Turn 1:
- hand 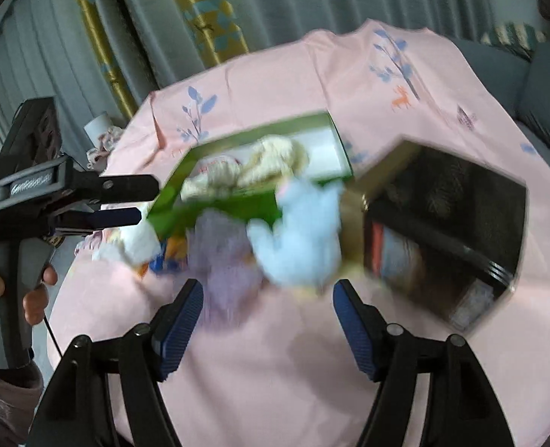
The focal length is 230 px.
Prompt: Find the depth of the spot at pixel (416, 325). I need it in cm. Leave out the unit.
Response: 15.7

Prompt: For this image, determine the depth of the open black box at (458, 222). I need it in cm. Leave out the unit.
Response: 11.3

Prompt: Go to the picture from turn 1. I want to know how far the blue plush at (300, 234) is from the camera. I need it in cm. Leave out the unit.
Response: 18.2

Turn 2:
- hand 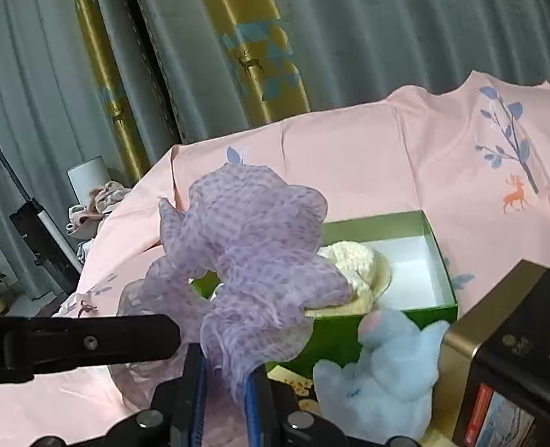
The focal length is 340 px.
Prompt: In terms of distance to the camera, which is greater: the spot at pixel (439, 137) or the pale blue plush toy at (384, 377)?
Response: spot at pixel (439, 137)

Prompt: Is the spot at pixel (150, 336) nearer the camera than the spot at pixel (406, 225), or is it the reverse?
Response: spot at pixel (150, 336)

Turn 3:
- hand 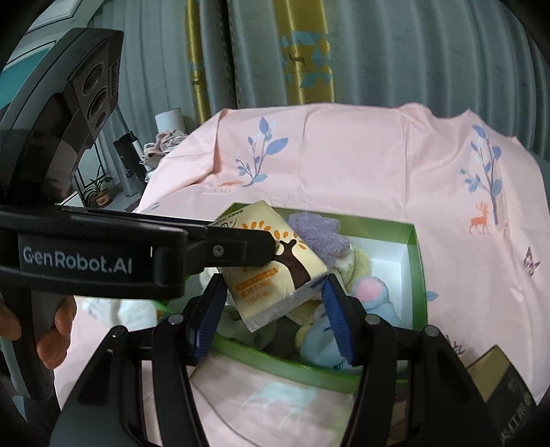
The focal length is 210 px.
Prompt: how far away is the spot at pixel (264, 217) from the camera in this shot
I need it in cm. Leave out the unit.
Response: 13.5

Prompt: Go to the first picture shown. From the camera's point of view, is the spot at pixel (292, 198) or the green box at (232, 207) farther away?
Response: green box at (232, 207)

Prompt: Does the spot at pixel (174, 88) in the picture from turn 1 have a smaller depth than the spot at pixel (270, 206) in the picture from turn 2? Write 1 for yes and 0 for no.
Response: 0

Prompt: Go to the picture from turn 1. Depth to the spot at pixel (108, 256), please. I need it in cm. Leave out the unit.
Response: 25.2

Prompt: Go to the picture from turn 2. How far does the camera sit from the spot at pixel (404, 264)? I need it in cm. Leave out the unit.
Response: 41.8

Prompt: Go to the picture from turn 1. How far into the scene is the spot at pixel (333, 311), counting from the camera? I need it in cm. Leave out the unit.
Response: 19.5

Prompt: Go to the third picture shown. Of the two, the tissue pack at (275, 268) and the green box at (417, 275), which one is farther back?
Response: green box

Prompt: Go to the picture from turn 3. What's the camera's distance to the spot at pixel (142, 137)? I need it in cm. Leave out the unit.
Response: 132.6

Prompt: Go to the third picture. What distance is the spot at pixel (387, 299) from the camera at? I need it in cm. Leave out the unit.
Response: 15.7

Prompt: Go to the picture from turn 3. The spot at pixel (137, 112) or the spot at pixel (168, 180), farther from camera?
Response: spot at pixel (137, 112)

